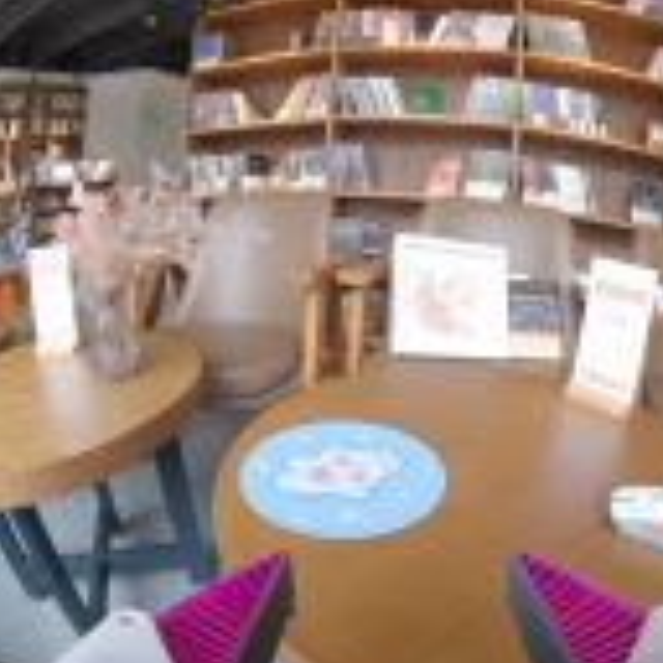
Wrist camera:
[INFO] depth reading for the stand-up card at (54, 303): 77 centimetres
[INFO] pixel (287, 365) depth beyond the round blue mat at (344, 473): 62 centimetres
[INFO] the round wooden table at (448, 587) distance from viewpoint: 29 centimetres
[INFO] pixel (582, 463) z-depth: 44 centimetres
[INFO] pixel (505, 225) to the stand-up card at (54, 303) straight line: 114 centimetres
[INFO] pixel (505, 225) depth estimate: 119 centimetres
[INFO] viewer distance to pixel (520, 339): 106 centimetres
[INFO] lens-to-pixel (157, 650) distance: 8 centimetres
